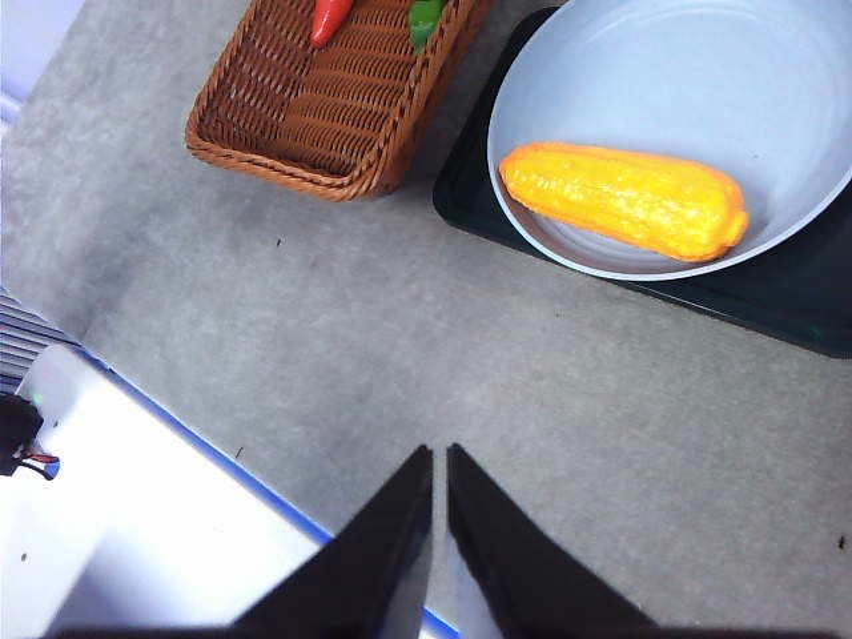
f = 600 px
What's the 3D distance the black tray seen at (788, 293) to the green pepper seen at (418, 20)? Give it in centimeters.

My estimate is 28.8 centimeters.

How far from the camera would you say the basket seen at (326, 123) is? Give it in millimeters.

That's 462 millimeters.

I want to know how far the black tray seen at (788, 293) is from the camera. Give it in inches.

That's 11.5 inches.

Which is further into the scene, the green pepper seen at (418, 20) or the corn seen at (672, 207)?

The green pepper is deeper.

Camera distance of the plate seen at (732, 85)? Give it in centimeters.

Estimated at 33.5 centimeters.

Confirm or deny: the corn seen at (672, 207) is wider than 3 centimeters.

yep

